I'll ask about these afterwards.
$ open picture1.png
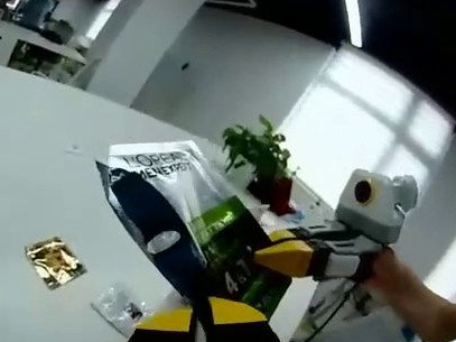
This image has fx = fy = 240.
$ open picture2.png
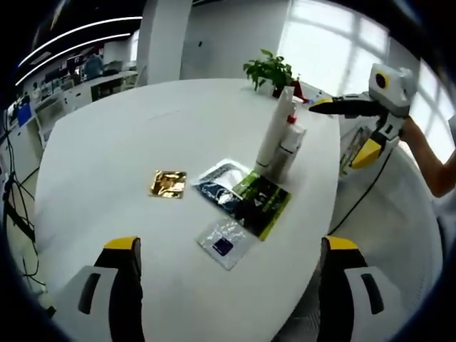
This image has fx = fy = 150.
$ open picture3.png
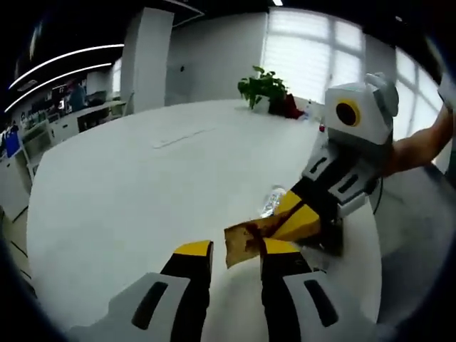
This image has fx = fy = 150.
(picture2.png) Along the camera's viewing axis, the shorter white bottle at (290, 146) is 25 centimeters out.
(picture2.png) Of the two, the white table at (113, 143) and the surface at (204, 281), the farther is the white table at (113, 143).
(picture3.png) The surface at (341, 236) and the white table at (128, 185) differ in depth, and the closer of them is the surface at (341, 236).
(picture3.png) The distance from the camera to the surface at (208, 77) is 257 centimeters.
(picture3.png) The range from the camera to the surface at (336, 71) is 155 centimeters.
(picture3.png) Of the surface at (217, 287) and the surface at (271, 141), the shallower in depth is the surface at (217, 287).
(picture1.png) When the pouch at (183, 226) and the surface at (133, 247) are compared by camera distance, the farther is the surface at (133, 247).
